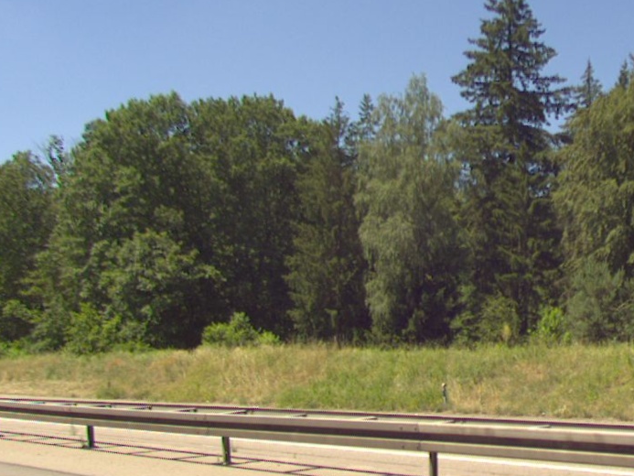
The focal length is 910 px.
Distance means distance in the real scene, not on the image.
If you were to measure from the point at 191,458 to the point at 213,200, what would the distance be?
69551mm

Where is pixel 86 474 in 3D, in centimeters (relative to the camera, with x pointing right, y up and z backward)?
(-285, -290, -1186)

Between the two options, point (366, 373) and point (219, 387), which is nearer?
point (366, 373)

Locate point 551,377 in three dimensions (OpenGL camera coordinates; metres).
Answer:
(8.80, -5.06, -33.41)

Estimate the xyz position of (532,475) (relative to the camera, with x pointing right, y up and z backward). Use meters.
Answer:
(2.63, -2.81, -10.76)

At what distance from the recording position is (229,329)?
7496cm

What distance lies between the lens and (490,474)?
429 inches

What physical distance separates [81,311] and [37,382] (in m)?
15.5

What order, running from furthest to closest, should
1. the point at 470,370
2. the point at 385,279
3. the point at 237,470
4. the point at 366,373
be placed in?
the point at 385,279
the point at 366,373
the point at 470,370
the point at 237,470

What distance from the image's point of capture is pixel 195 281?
263ft

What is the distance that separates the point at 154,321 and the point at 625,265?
40.7 m

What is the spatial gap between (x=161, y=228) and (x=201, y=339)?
32.4 ft

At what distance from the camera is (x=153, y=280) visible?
77.9 meters

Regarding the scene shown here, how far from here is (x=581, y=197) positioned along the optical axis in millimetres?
53883

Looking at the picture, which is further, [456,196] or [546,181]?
[546,181]

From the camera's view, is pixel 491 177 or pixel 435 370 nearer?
pixel 435 370

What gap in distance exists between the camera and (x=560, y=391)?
106 feet

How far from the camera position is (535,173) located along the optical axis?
68.3 metres

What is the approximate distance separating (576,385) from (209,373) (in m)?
24.5

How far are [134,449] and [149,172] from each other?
69.6 m

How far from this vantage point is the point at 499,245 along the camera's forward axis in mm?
62137

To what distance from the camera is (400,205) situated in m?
61.9

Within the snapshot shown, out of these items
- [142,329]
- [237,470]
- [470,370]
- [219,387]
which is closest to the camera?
[237,470]
